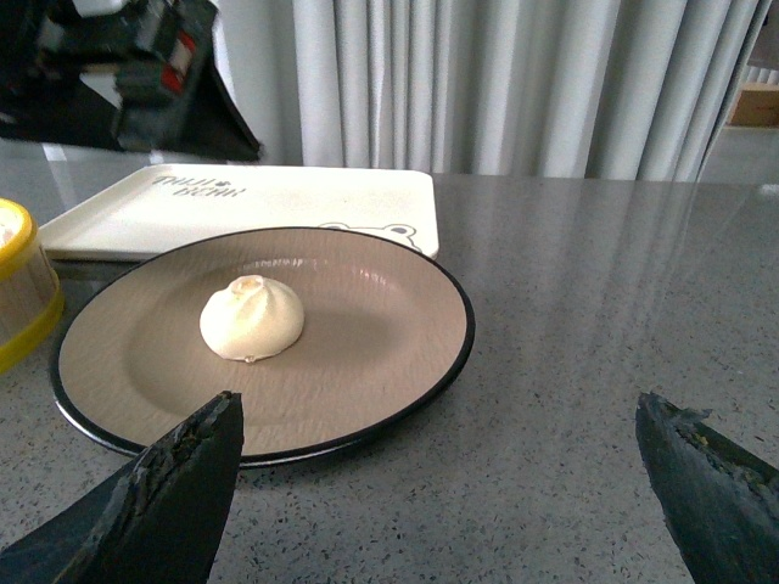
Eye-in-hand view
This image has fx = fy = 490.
camera depth of the beige plate at (364,329): 30.5 cm
the yellow-rimmed wooden steamer basket at (18,279) separation from fingertips: 32.5 cm
jaw tips to the off-white pleated bun at (250,319) forward along the tool axis: 14.6 cm
the beige plate at (364,329) horizontal offset from tool tip: left: 2.5 cm
